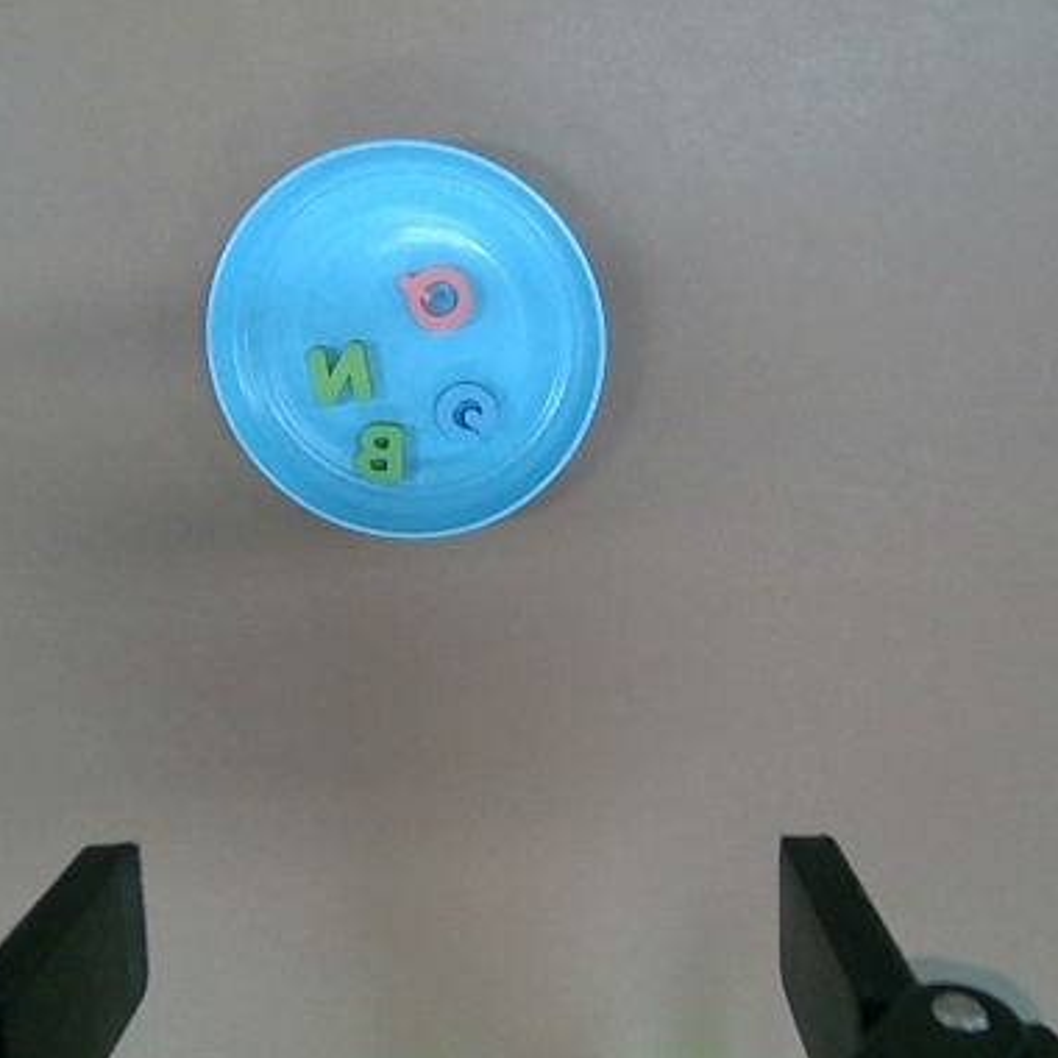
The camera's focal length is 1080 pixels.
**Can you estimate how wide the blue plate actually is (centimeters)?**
~19.6 cm

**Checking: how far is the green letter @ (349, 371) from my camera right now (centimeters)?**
~55.1 cm

